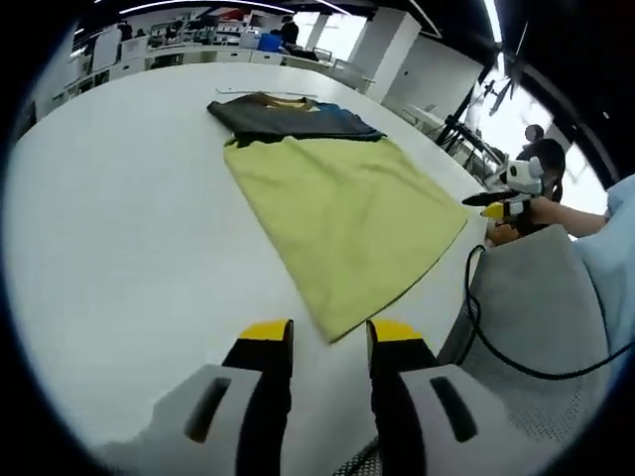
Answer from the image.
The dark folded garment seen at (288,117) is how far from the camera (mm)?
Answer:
314 mm
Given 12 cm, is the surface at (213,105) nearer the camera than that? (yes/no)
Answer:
no
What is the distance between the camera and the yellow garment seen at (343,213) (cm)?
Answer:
21.0 cm
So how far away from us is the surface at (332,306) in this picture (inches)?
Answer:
5.7 in
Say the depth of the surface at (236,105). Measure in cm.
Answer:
30.1 cm
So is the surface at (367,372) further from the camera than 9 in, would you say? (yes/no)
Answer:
no
